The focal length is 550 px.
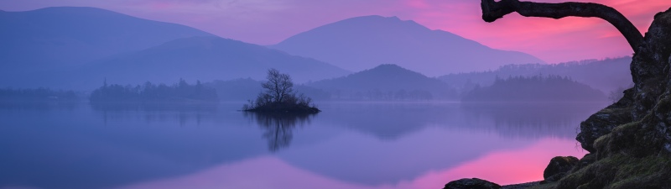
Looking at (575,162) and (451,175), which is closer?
(575,162)

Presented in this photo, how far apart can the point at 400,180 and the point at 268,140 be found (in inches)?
970

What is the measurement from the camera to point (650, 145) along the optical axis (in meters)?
11.2

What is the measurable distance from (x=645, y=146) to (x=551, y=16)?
4782mm

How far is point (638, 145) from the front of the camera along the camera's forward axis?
11578mm

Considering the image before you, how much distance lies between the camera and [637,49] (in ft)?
49.5

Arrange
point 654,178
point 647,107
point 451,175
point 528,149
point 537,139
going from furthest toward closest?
1. point 537,139
2. point 528,149
3. point 451,175
4. point 647,107
5. point 654,178

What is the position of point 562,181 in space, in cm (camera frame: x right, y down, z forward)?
(534, 205, 1304)

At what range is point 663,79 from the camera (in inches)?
544

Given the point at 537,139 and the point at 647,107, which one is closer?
the point at 647,107

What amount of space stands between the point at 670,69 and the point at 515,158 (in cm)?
2443

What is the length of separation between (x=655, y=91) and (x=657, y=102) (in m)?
2.73

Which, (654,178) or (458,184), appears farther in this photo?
(458,184)

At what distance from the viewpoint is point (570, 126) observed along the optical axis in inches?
2707

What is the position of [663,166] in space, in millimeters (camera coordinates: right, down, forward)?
(5988, 1315, 10102)

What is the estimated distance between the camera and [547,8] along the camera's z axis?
1481 cm

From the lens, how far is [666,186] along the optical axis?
950 centimetres

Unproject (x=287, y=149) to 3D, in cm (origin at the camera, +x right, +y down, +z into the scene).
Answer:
(-366, 420, 4203)

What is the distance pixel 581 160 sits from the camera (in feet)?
52.4

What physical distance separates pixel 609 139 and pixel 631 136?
3.73ft

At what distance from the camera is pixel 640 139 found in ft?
38.0

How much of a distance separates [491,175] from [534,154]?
1111 cm

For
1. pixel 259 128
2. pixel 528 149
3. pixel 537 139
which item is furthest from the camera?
pixel 259 128
